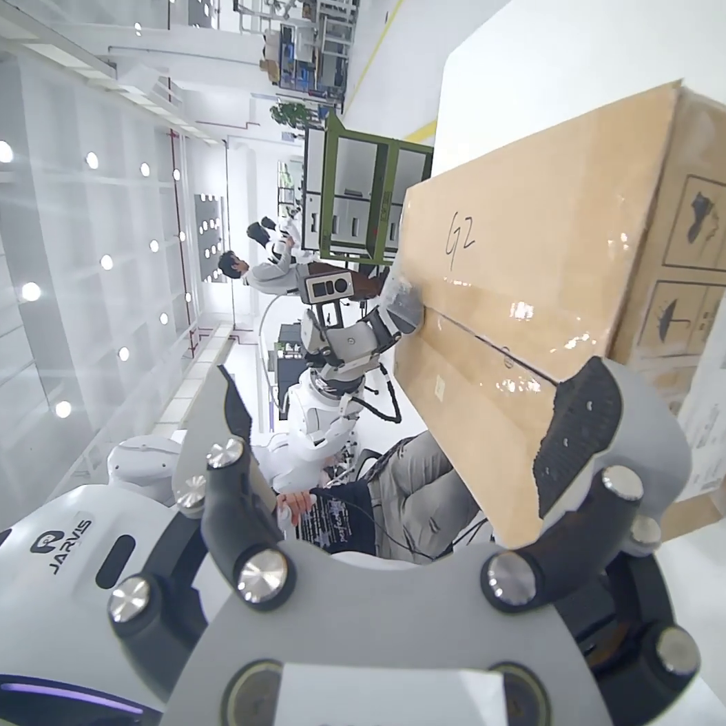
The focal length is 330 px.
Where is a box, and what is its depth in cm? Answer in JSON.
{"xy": [663, 233], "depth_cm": 11.5}
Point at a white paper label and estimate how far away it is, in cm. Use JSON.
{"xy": [317, 696], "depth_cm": 4.1}
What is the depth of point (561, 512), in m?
0.07
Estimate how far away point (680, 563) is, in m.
0.25
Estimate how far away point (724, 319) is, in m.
0.14
